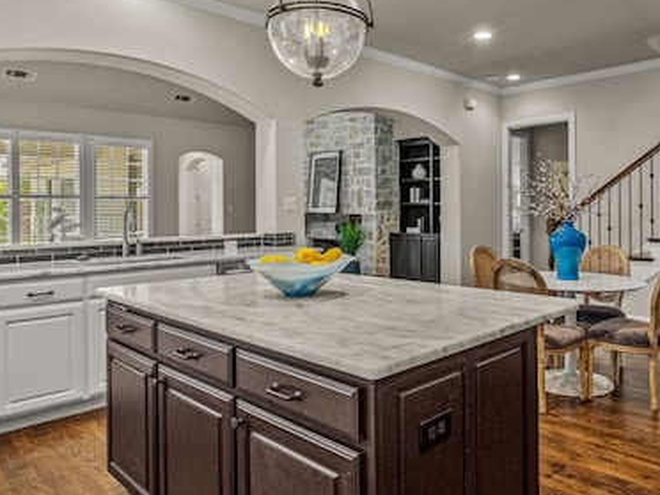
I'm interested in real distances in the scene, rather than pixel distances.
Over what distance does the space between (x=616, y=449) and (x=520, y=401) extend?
1445 mm

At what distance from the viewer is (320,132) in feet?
28.5

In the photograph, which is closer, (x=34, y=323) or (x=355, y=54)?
(x=355, y=54)

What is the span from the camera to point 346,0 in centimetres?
218

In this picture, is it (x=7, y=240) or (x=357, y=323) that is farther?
(x=7, y=240)

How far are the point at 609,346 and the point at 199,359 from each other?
2617 mm

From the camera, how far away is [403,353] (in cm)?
139

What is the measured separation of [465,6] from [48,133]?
18.9ft

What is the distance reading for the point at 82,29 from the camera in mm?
3786

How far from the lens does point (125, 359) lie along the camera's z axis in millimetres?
2460

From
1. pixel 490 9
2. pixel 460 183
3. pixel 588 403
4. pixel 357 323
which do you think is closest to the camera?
pixel 357 323

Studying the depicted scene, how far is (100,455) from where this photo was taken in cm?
316

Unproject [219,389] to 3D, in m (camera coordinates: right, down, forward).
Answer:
(-0.33, 0.44, 1.87)

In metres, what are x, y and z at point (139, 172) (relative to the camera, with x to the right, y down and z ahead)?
(-2.66, -1.08, 8.46)

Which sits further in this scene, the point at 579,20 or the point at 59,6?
the point at 579,20

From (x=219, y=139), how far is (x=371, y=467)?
8363mm

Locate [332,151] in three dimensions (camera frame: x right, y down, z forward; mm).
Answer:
(66, -1432, 8418)

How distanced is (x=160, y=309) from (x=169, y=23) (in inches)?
110

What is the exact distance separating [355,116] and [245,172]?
242 centimetres

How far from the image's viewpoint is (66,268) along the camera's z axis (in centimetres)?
368

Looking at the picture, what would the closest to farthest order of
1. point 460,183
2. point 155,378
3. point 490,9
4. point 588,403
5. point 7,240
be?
point 155,378, point 588,403, point 490,9, point 460,183, point 7,240

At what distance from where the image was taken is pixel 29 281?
138 inches

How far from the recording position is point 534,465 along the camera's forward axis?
1819 mm
